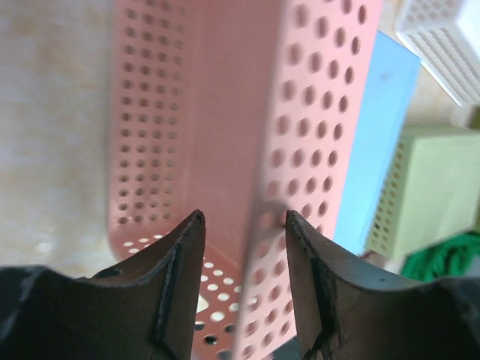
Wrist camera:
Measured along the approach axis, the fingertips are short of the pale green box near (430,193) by 20.0 cm.
